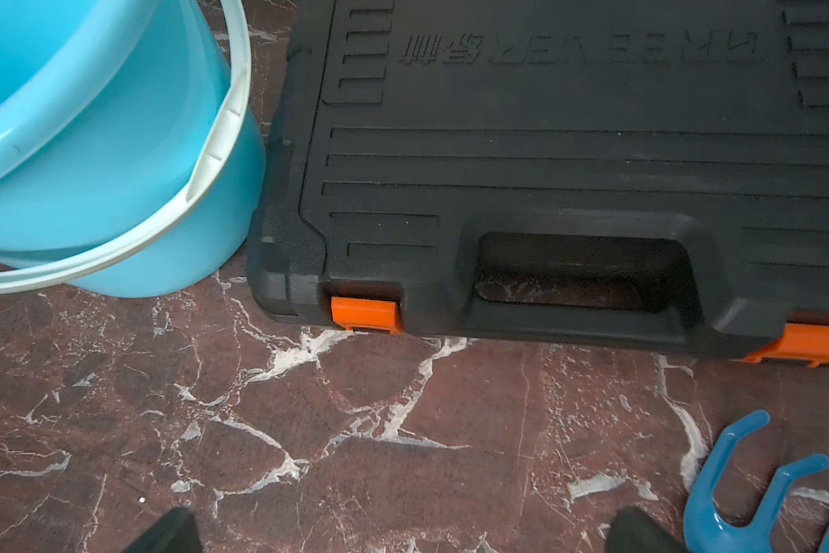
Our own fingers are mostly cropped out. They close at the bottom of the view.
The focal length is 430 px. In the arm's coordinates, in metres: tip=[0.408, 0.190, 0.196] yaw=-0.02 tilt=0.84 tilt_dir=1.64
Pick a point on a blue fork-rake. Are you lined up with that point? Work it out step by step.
Blue fork-rake: pixel (757, 538)
Where the gripper would land if lowered straight down: (432, 490)
Error right in the image ≈ 0.177 m
Error up in the image ≈ -0.018 m
Image right, in the arm's axes = (cos(yaw), sin(yaw)) = (cos(-0.02), sin(-0.02)) = (1.000, -0.020)
Image up, in the arm's axes = (-sin(yaw), cos(yaw)) = (0.020, 1.000)
Move = error right × image right + error up × image up = 0.177 × (1.000, -0.020) + (-0.018) × (0.020, 1.000) = (0.177, -0.022) m
New position = tip + move = (0.408, 0.190) + (0.177, -0.022) = (0.585, 0.168) m
Distance to move = √(0.177² + (-0.022)²) = 0.178 m
Lined up (within 0.02 m)? 0.178 ≥ 0.02, so no
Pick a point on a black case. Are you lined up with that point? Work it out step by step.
Black case: pixel (592, 109)
Where the gripper would land if lowered straight down: (432, 490)
Error right in the image ≈ 0.096 m
Error up in the image ≈ 0.188 m
Image right, in the arm's axes = (cos(yaw), sin(yaw)) = (cos(-0.02), sin(-0.02)) = (1.000, -0.020)
Image up, in the arm's axes = (-sin(yaw), cos(yaw)) = (0.020, 1.000)
Move = error right × image right + error up × image up = 0.096 × (1.000, -0.020) + 0.188 × (0.020, 1.000) = (0.100, 0.186) m
New position = tip + move = (0.408, 0.190) + (0.100, 0.186) = (0.508, 0.376) m
Distance to move = √(0.100² + 0.186²) = 0.211 m
Lined up (within 0.02 m)? 0.211 ≥ 0.02, so no
